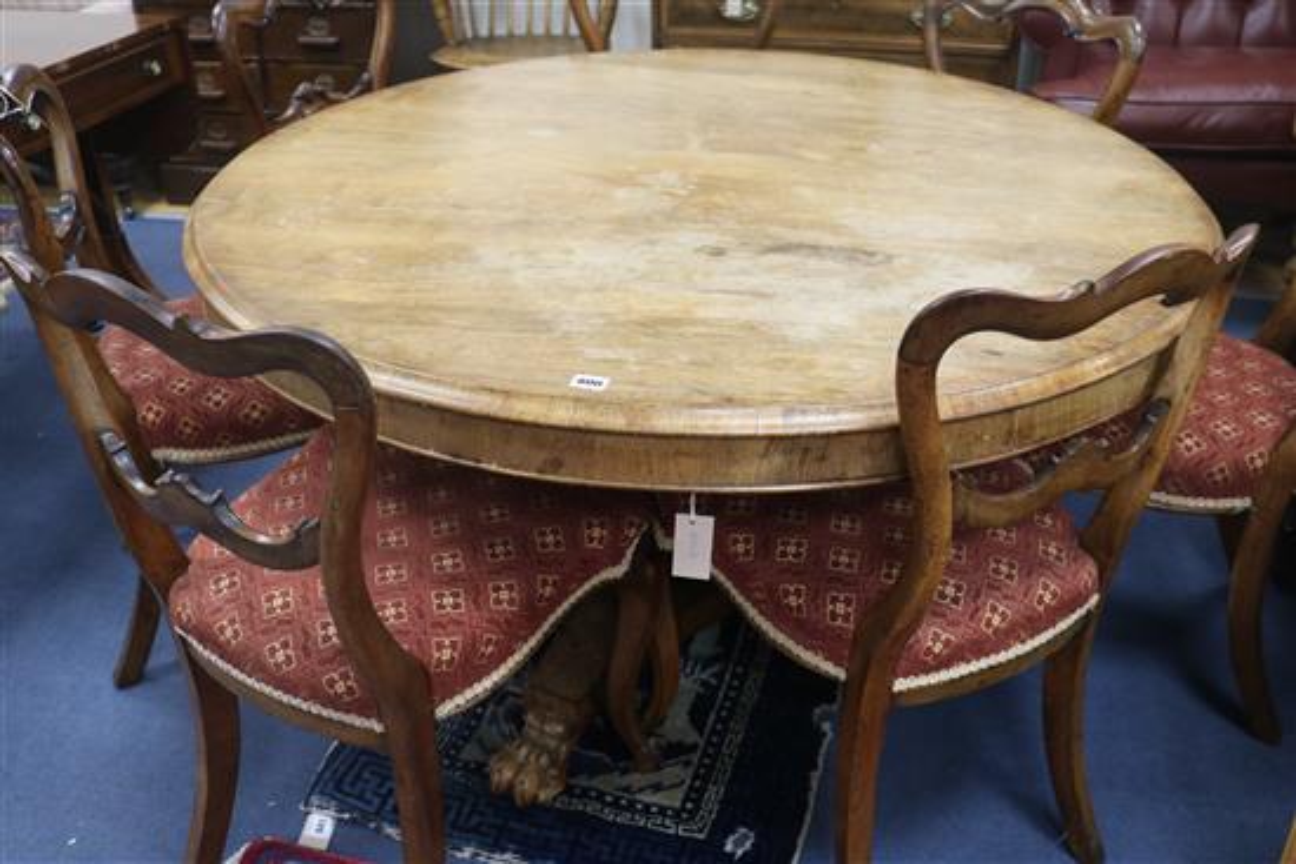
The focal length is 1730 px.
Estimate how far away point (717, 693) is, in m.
2.509
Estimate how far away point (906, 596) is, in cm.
179.1
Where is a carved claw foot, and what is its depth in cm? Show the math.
Pixel: (557, 705)
Edge pixels: (517, 803), (606, 592)
Apparent size = sqrt((606 - 517)**2 + (803 - 592)**2) = 229 px
True size ~ 30.5 cm
Distance from the camera = focal length * true size / apparent size = 1730 * 30.5 / 229 = 230.4 cm
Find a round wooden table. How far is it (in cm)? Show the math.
Pixel: (693, 262)
Edge pixels: (184, 248), (1217, 241)
Apparent size = sqrt((1217 - 184)**2 + (248 - 241)**2) = 1033 px
True size ~ 119.8 cm
Distance from the camera = focal length * true size / apparent size = 1730 * 119.8 / 1033 = 200.6 cm
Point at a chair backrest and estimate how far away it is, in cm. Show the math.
Pixel: (1078, 457)
Edge pixels: (851, 665), (1252, 227)
Apparent size = sqrt((1252 - 851)**2 + (665 - 227)**2) = 594 px
True size ~ 59.7 cm
Distance from the camera = focal length * true size / apparent size = 1730 * 59.7 / 594 = 173.9 cm
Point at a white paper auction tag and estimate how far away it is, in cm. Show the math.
Pixel: (693, 542)
Edge pixels: (691, 577), (693, 495)
Apparent size = sqrt((693 - 691)**2 + (577 - 495)**2) = 82 px
True size ~ 9.0 cm
Distance from the camera = focal length * true size / apparent size = 1730 * 9.0 / 82 = 189.9 cm
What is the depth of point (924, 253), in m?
1.996
